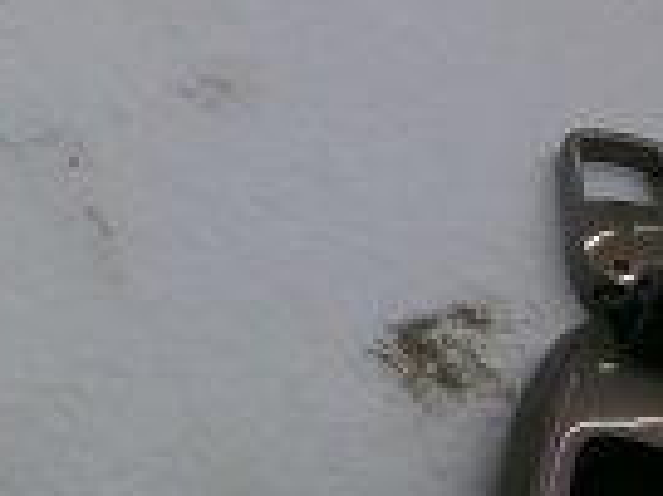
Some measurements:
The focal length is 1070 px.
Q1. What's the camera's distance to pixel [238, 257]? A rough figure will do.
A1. About 0.19 metres.

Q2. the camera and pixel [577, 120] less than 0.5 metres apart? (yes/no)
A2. yes

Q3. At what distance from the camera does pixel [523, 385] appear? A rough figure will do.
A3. Approximately 0.18 metres.

